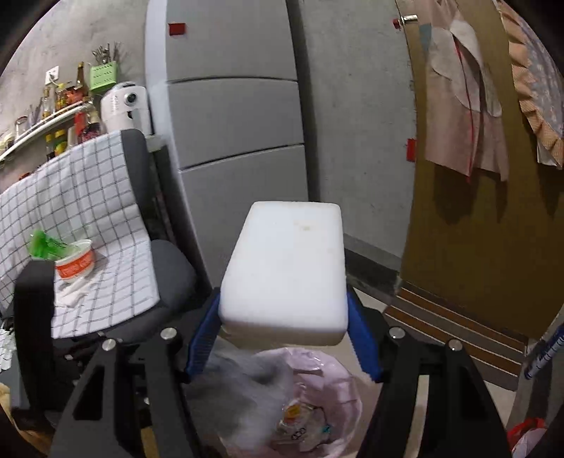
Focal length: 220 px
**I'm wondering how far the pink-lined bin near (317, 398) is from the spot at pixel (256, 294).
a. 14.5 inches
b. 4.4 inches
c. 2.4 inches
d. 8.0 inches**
a

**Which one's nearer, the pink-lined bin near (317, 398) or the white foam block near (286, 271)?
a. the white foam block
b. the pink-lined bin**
a

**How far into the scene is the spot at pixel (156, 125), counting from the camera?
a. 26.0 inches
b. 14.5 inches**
a

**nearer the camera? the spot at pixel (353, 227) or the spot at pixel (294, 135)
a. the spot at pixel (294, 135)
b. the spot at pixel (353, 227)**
a

